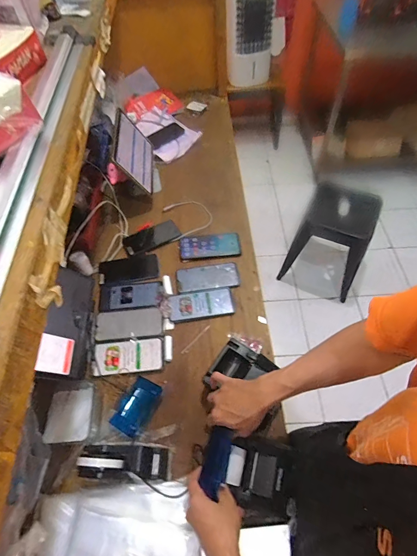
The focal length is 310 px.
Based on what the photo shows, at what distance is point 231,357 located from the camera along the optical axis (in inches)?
26.36

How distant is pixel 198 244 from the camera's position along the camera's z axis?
2.859 ft

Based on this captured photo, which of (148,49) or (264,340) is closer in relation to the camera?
(264,340)

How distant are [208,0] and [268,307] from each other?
123.2cm

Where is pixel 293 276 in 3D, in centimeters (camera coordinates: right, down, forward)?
(45.6, -1.0, 168.4)

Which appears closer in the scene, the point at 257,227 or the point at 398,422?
the point at 398,422

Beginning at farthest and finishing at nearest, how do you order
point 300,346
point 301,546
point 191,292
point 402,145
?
point 402,145, point 300,346, point 191,292, point 301,546

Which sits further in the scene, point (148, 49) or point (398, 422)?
point (148, 49)

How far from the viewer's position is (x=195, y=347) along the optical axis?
73.6cm

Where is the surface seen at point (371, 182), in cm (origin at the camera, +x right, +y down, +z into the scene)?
(96.8, -56.7, 185.9)

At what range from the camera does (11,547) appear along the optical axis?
455 millimetres

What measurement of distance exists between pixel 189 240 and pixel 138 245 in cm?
14.4

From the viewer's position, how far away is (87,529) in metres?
0.523

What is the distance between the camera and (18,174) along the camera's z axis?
0.474m

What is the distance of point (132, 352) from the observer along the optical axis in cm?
72.0

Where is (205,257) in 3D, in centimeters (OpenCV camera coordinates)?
(-0.8, -5.7, 85.3)

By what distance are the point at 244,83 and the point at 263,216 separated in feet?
2.614

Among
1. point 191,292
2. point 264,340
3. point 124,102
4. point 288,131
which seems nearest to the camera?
point 264,340

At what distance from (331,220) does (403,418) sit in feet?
3.770

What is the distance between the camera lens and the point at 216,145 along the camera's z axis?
1.079m

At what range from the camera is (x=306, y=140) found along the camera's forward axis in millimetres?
2214

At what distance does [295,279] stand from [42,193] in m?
1.423

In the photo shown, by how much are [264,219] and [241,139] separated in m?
0.745
